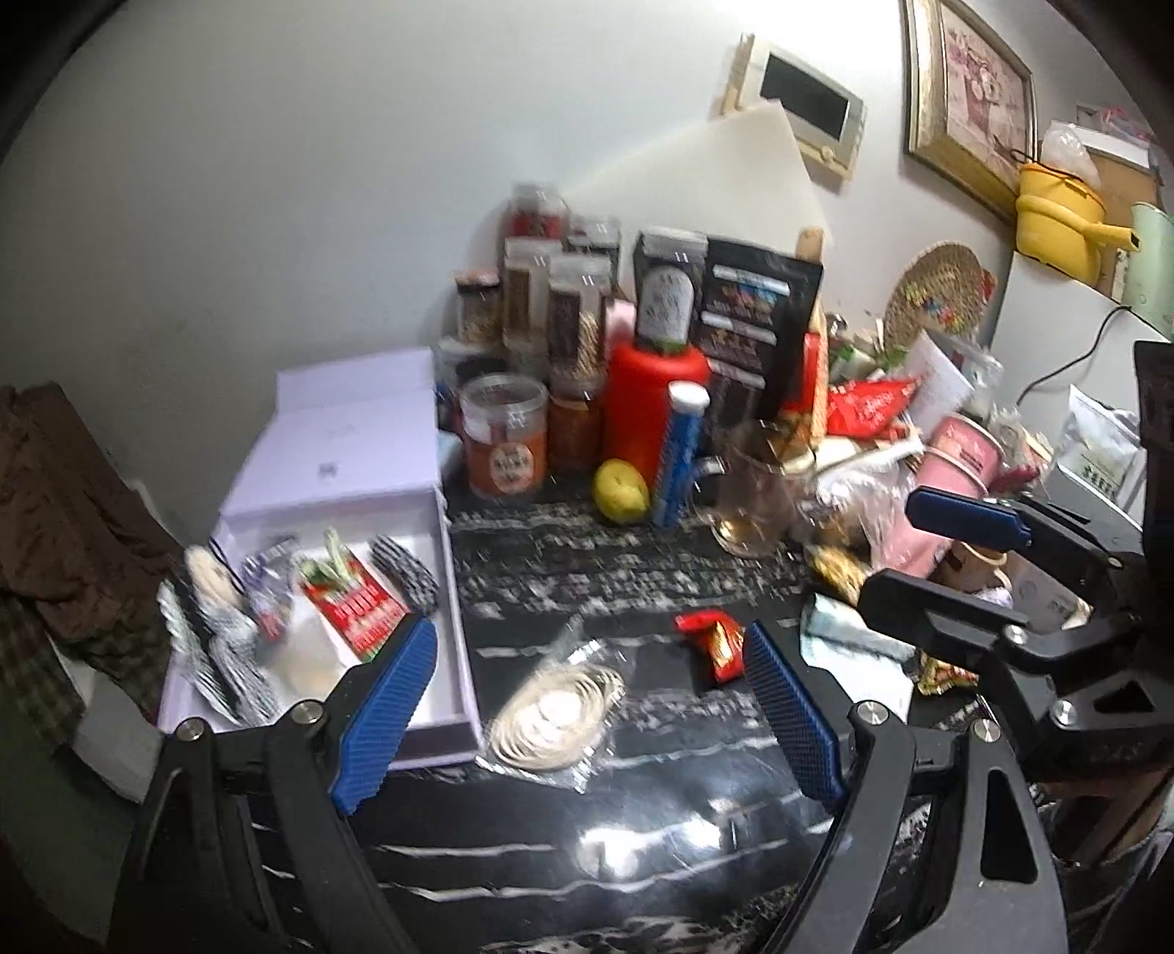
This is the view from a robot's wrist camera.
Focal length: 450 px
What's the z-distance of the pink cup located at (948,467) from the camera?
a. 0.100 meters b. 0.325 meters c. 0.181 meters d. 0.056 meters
b.
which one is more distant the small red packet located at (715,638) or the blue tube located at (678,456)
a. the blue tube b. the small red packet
a.
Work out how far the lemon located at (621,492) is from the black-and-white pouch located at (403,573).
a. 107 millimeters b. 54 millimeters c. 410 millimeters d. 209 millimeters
d.
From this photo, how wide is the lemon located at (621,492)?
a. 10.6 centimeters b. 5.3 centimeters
b.
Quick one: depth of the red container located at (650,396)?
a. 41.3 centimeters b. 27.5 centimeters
a.
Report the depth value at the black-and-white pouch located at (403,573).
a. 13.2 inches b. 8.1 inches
a.
